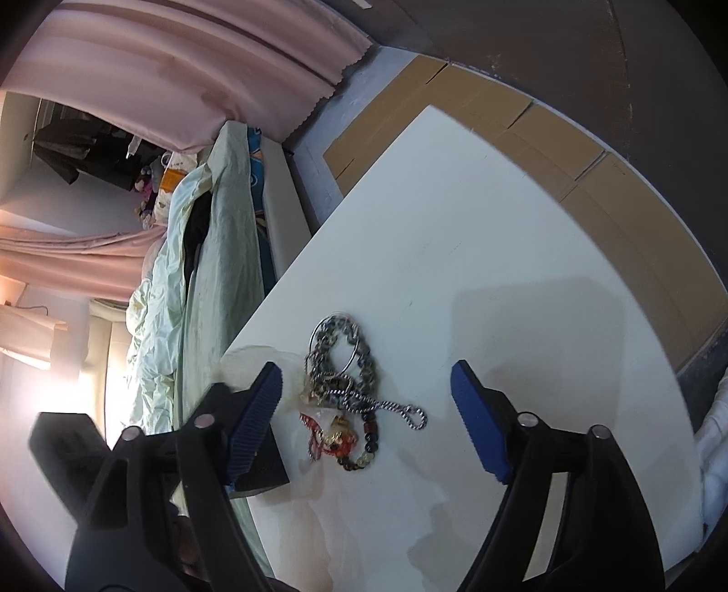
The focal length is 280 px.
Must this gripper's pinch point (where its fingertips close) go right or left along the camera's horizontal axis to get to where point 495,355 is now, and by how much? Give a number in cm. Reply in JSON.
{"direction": "right", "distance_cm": 6.7}

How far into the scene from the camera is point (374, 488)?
0.543 feet

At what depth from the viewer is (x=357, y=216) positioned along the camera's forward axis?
23.1 centimetres

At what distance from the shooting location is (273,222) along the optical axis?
820 millimetres

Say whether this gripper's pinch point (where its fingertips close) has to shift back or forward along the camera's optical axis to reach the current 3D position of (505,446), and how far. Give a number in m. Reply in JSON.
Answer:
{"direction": "back", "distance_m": 0.063}

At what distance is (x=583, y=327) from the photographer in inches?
3.96

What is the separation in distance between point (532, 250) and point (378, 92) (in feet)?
4.162

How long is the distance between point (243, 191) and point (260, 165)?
27.8 centimetres

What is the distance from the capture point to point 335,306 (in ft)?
0.756

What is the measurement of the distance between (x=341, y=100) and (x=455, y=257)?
4.940ft

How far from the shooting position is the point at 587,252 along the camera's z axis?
0.103 meters

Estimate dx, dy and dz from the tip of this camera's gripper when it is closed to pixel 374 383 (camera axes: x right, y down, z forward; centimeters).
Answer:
(0.5, 2.6, 5.7)

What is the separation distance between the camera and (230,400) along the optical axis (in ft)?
0.289

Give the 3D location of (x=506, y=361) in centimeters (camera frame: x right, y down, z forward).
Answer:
(7.2, 3.5, 12.7)

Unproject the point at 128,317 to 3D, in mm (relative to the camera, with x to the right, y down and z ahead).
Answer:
(-1463, 153, 1263)

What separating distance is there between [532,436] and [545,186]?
64.6 centimetres

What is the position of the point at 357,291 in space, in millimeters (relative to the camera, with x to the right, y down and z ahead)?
(-6, -1, 216)

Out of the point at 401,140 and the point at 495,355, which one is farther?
the point at 401,140

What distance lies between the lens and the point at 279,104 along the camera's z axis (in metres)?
1.219

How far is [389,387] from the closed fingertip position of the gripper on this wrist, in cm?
5.7

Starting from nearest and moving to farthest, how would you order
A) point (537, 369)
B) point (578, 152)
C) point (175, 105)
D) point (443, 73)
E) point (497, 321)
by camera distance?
1. point (537, 369)
2. point (497, 321)
3. point (578, 152)
4. point (443, 73)
5. point (175, 105)

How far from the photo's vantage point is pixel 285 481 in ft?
0.757

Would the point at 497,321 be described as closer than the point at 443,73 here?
Yes

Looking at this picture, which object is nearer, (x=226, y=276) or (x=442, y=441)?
(x=442, y=441)

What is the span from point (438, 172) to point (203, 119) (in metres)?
1.511

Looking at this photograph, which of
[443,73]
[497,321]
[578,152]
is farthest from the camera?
[443,73]

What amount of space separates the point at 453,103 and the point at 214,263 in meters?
0.863
